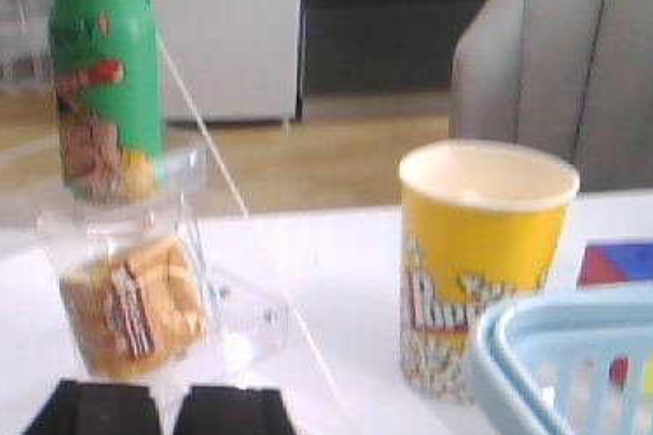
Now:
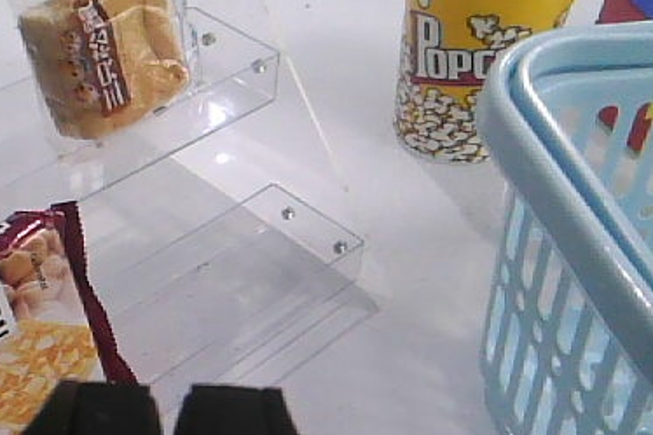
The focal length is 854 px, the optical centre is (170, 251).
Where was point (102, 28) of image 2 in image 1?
[131, 288]
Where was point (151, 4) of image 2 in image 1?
[174, 266]
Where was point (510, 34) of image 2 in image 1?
[496, 289]
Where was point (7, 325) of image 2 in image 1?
out of view
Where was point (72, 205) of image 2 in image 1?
out of view
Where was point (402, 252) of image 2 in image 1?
out of view
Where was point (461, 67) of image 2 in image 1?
[456, 317]
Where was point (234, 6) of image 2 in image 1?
[248, 257]
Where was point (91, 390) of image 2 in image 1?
on the gripper
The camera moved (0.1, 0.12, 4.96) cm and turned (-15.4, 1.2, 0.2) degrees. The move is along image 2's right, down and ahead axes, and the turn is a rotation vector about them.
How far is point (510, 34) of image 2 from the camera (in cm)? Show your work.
Match in image 1: (496, 289)
Lens distortion: small
Corrected for the turn = (496, 289) rotated by (15.4, -1.2, -0.2) degrees = (483, 56)
Disparity in x = 483 - 510 = -27 px
Pixels from centre = 483 - 170 = 313 px
Depth = (focal length * move right - pixels from centre * move ahead) / disparity = (854 * 0.1 - 313 * 4.96) / (-27) = (85.4 - 1552.48) / (-27) = -1467.08 / (-27) = 54.3 cm
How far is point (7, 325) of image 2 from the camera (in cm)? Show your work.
Match in image 1: out of view, so can't triangulate
Depth ~ 38.3 cm
